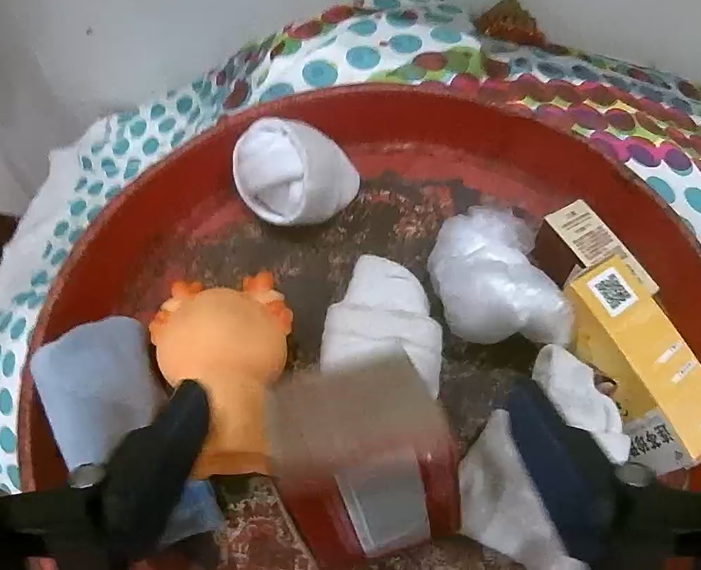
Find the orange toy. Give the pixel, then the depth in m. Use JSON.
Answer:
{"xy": [221, 340], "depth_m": 0.152}

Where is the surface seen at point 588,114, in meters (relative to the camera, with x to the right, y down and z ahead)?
(0.182, -0.129, 0.281)

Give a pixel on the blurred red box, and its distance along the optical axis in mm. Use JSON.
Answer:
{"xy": [368, 468], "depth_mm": 98}

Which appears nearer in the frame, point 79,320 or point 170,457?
point 170,457

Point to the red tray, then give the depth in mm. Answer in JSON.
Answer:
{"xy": [667, 259], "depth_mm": 187}

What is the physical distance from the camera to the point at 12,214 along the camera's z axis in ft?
3.15

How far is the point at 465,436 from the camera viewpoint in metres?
0.17

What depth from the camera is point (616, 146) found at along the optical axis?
261 millimetres

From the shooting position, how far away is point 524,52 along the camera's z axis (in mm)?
321

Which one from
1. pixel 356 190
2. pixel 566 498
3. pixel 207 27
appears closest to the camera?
pixel 566 498

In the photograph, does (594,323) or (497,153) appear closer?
(594,323)

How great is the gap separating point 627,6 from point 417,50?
0.732 ft

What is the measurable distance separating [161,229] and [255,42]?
302 millimetres

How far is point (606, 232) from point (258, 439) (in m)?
0.18

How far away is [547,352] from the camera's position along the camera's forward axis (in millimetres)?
145

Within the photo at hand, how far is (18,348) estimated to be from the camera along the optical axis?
30.7 cm

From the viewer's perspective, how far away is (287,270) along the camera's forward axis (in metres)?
0.22

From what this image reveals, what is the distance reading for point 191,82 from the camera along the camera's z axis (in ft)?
1.60

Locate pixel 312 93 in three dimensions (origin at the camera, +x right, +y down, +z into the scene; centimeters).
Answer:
(-2.2, -11.0, 23.6)

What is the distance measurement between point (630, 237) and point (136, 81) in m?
0.59
